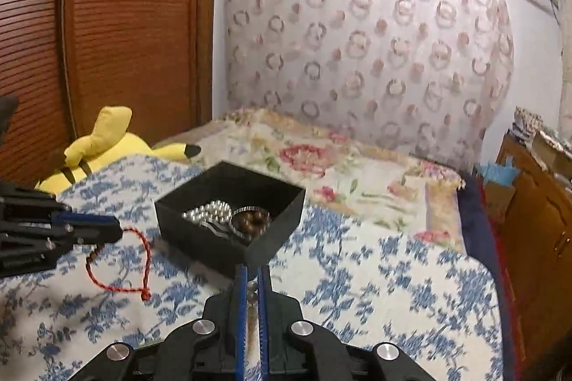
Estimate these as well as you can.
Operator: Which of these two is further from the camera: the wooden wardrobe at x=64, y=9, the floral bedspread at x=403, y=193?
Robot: I think the floral bedspread.
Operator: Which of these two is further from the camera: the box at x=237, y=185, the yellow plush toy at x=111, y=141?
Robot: I think the yellow plush toy.
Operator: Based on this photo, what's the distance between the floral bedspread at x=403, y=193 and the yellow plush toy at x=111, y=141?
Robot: Just about 41.3 inches.
